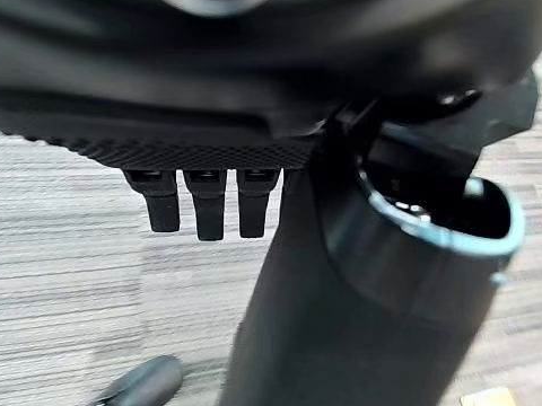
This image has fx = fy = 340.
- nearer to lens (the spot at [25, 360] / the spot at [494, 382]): spot at [25, 360]
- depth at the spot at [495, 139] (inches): 3
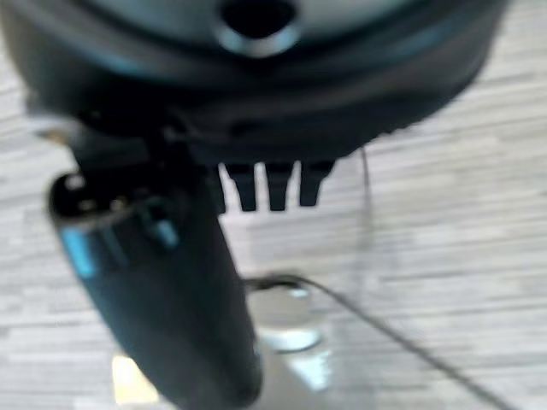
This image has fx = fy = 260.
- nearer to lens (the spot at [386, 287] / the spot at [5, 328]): spot at [386, 287]
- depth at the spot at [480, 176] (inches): 22
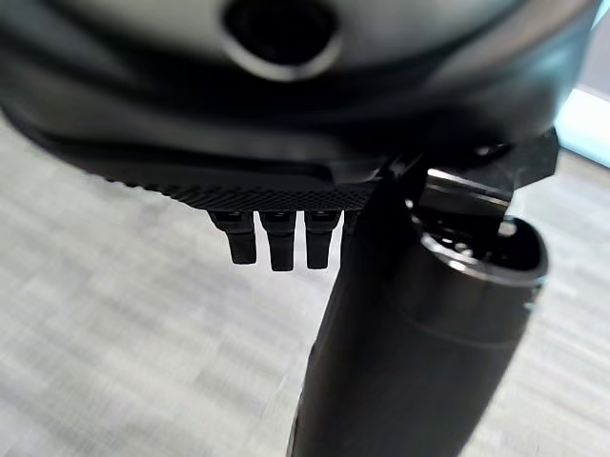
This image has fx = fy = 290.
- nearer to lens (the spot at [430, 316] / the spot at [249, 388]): spot at [430, 316]
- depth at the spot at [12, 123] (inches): 2
